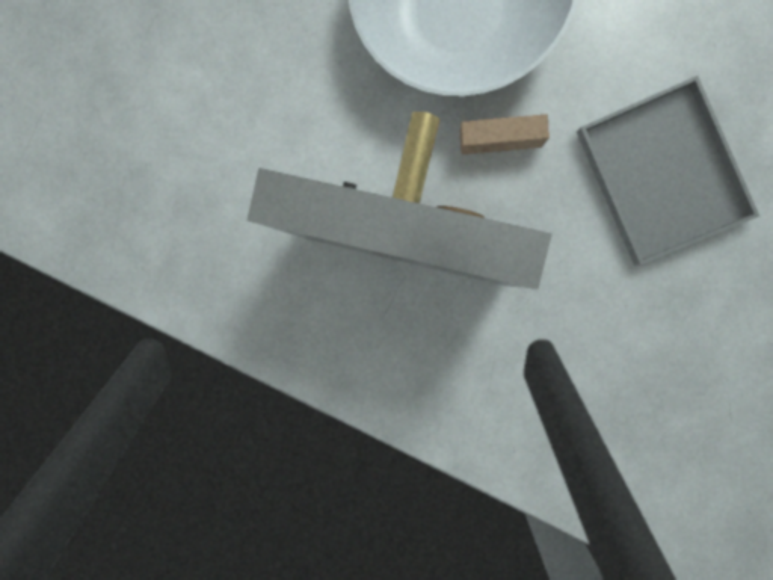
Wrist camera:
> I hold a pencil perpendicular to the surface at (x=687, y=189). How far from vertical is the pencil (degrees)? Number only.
0
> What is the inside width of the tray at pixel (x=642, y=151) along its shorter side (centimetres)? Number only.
8.5
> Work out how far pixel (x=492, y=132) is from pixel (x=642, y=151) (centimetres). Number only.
12.0
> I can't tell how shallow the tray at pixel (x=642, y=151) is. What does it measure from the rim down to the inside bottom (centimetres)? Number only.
1.0
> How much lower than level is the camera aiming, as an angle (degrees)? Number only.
84
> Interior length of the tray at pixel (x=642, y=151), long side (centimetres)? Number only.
10.9
